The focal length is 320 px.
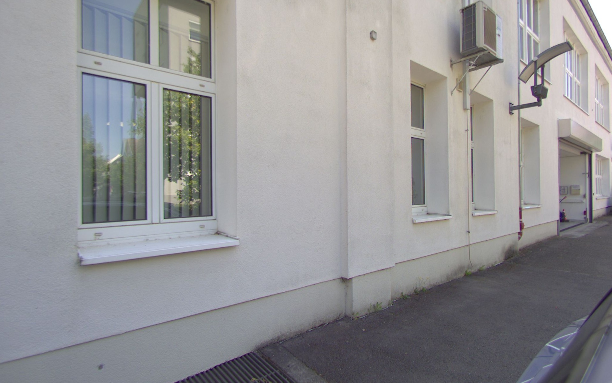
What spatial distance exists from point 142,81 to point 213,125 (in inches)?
27.4

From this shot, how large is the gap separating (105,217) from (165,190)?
680 millimetres

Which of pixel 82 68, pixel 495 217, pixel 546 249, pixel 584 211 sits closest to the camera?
pixel 82 68

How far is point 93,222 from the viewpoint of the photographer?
8.57ft

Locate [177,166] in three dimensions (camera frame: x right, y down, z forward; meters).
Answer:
(-1.32, -0.22, 3.35)

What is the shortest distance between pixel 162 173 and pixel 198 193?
0.48 meters

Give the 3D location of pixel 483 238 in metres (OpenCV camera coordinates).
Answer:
(3.53, 0.95, 6.15)

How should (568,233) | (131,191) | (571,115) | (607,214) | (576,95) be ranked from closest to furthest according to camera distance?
(131,191) < (568,233) < (571,115) < (576,95) < (607,214)

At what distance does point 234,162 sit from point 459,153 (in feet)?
14.2

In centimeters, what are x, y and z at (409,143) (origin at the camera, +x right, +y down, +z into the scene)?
(178, -71, 527)

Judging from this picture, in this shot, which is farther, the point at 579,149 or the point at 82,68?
the point at 579,149

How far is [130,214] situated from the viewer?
3009mm

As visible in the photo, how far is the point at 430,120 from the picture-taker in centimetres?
559

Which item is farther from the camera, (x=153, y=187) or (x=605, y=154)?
(x=605, y=154)

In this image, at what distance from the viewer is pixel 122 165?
9.13 feet

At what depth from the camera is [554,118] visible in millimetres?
10155

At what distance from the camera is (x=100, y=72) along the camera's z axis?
2512mm

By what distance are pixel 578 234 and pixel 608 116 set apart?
13064 millimetres

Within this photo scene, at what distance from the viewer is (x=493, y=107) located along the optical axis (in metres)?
6.61

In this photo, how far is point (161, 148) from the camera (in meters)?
3.21

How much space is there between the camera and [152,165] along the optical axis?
2696mm

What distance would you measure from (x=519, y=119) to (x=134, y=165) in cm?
961
